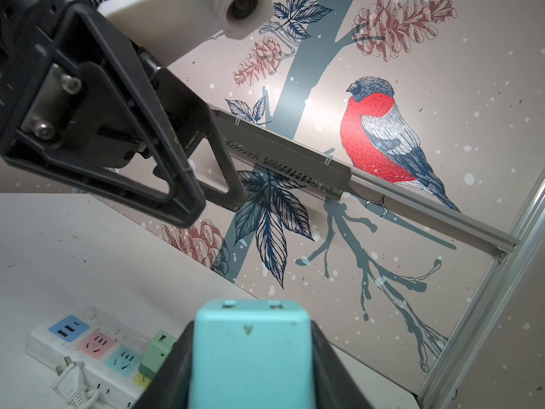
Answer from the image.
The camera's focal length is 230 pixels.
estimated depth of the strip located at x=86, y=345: 28cm
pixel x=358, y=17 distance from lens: 65cm
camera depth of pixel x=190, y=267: 64cm
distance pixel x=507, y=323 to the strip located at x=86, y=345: 78cm
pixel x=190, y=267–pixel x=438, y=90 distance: 79cm
